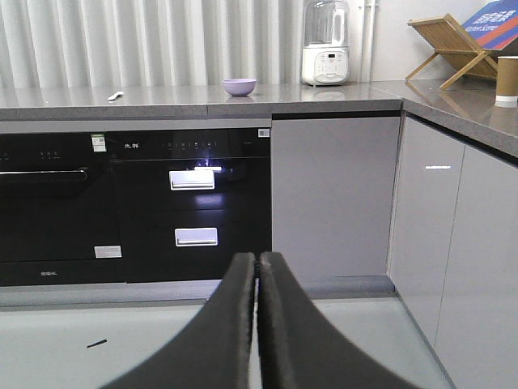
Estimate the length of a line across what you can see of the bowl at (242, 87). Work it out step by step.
Real size: about 11.3 cm
Edge pixels: (224, 87), (254, 87)
Size in the image = 254 - 224 = 30 px
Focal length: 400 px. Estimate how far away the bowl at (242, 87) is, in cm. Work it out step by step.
Depth = focal length * real size / size in the image = 400 * 11.3 / 30 = 150.7 cm
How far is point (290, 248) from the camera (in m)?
1.586
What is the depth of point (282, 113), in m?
1.403
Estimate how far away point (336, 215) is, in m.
1.540
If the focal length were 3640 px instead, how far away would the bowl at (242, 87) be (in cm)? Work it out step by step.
Depth = focal length * real size / size in the image = 3640 * 11.3 / 30 = 1371.1 cm
